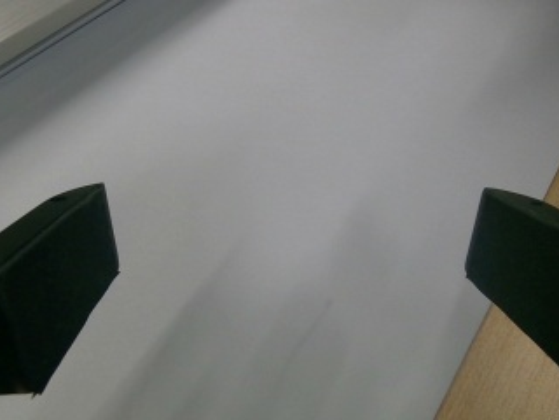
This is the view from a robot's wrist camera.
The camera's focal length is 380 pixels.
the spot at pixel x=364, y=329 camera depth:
12.9 centimeters.
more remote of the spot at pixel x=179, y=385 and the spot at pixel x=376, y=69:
The spot at pixel x=376, y=69.
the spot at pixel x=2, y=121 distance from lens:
17.1 centimeters.
